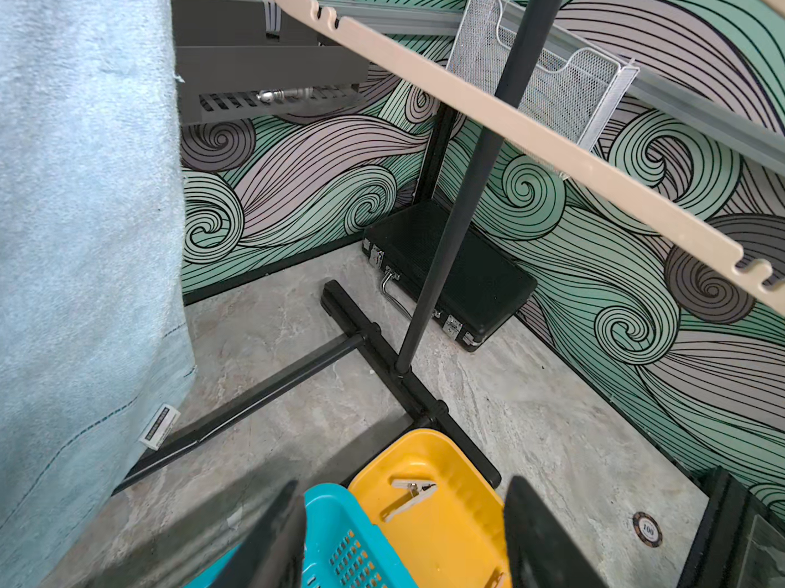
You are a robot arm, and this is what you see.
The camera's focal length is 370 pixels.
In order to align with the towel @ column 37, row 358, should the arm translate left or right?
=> left
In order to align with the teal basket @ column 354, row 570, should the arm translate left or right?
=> left
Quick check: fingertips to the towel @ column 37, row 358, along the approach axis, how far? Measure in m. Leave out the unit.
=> 0.07
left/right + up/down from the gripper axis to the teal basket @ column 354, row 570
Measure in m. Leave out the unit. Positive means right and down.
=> -0.05, 0.32
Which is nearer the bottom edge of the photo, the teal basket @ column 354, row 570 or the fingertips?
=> the teal basket @ column 354, row 570
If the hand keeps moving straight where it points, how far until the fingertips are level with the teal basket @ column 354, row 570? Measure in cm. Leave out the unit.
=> 15
